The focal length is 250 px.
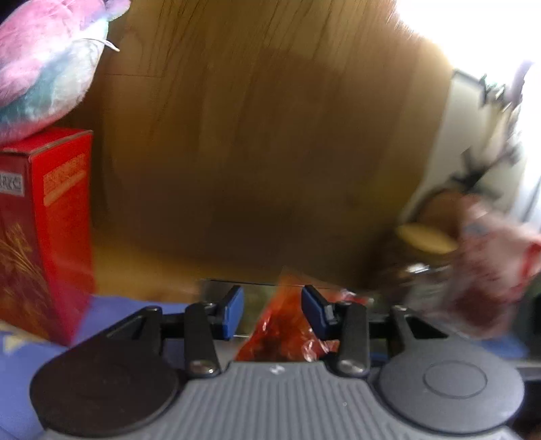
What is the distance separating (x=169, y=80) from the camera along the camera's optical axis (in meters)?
0.191

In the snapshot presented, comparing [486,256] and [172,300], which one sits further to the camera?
[486,256]

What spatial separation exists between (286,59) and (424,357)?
250mm

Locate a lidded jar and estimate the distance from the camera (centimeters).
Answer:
(426, 237), 30.6 centimeters

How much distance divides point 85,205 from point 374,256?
1.297 ft

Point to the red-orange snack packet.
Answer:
[280, 326]

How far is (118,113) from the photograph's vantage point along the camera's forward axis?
0.637 feet

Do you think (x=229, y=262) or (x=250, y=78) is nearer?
(x=250, y=78)

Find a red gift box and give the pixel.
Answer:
(50, 230)

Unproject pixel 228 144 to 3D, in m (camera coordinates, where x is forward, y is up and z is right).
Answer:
(0.238, 0.089, -0.049)

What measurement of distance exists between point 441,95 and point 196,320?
367mm

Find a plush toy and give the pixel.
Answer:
(44, 67)

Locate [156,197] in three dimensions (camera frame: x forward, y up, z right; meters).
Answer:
(0.251, 0.039, -0.131)

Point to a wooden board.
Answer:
(270, 135)

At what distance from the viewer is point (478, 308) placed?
0.325 m

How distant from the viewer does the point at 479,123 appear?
0.949ft

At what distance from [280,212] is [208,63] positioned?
0.602 feet

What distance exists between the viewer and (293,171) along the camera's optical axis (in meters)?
0.269

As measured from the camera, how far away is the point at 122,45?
0.516ft

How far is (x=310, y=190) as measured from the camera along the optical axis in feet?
0.939

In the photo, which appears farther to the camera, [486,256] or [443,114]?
[486,256]

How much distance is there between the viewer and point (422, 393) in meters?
0.042

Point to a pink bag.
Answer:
(490,270)
